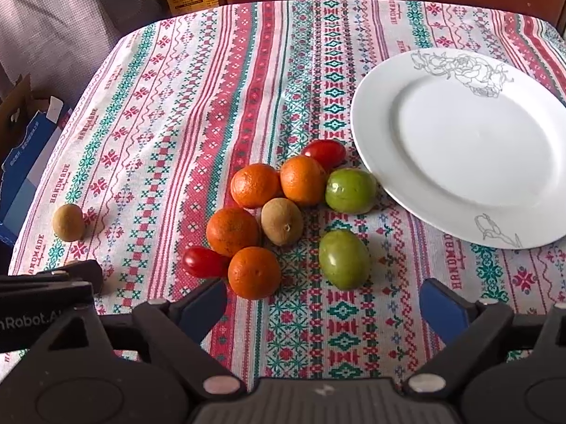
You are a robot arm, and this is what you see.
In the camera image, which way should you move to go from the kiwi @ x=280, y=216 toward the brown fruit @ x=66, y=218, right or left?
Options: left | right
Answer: left
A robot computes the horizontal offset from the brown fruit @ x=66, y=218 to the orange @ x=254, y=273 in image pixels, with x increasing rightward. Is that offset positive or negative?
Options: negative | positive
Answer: positive
